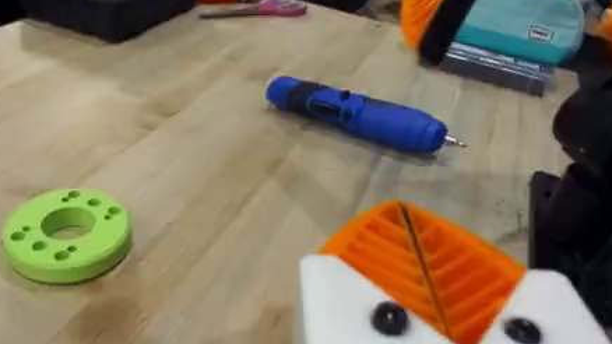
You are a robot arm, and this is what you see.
pixel 343,185 to the blue screwdriver at 354,113 dist: 96 mm.
sensor-to-pixel 436,146 distance: 554 mm.
estimated 3D distance, pixel 119,269 to pixel 200,130: 213 mm.
